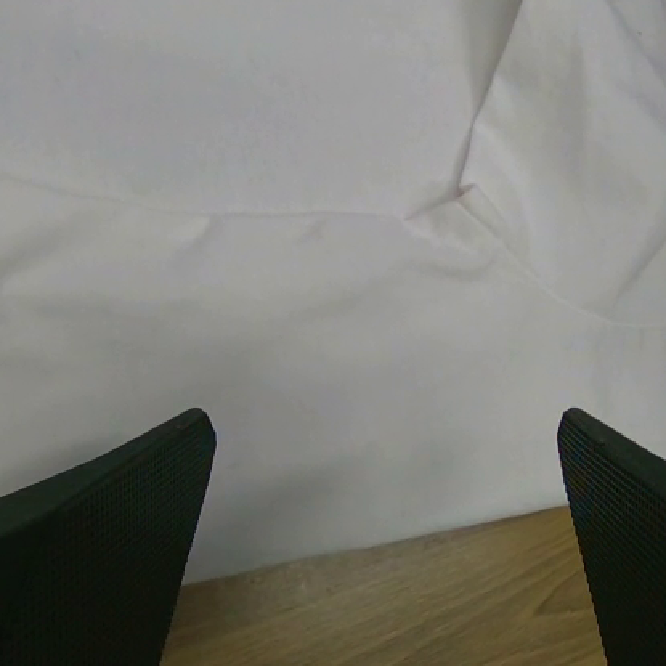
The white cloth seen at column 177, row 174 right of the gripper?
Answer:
No.
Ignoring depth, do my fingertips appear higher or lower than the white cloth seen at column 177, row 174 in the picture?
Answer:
Lower.
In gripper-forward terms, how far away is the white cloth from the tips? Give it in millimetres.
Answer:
82 mm.
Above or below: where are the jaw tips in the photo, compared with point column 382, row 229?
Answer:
Below.
